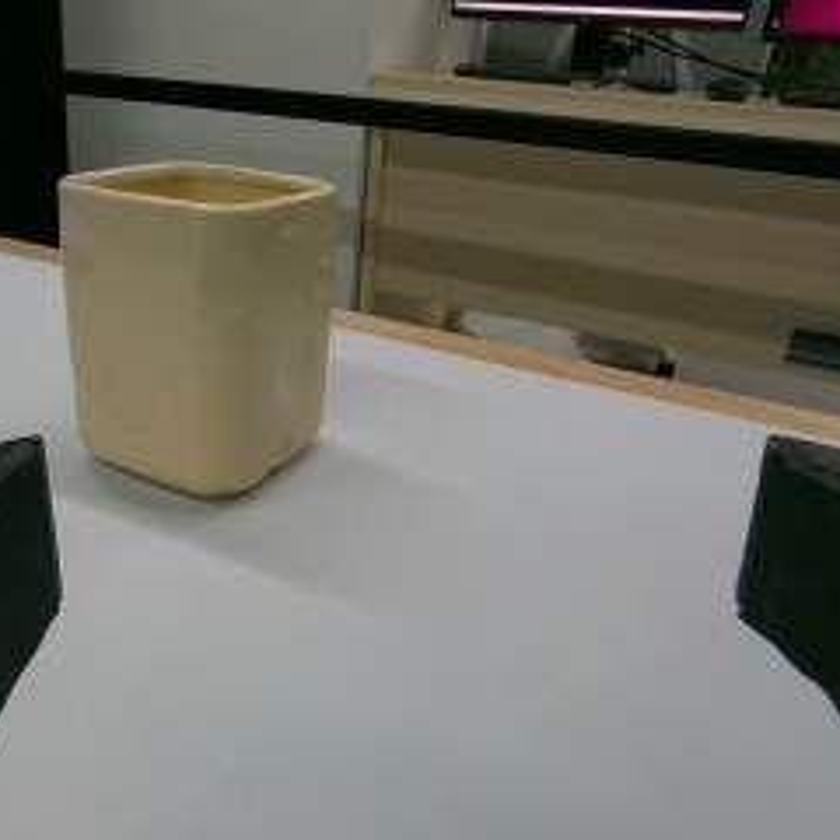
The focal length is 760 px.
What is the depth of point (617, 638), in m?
0.23
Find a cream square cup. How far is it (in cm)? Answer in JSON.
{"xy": [194, 239], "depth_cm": 23.5}
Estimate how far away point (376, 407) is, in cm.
37.1
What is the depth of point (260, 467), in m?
0.28
